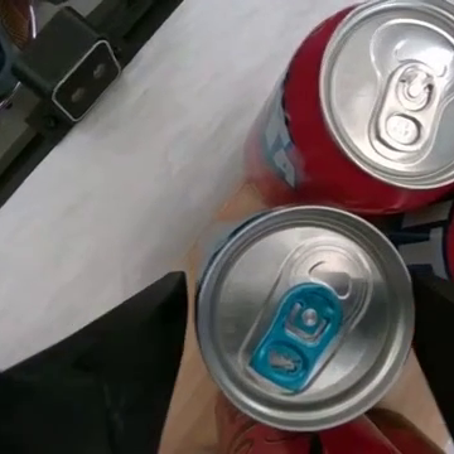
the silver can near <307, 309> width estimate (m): 0.052
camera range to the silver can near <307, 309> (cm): 9.7
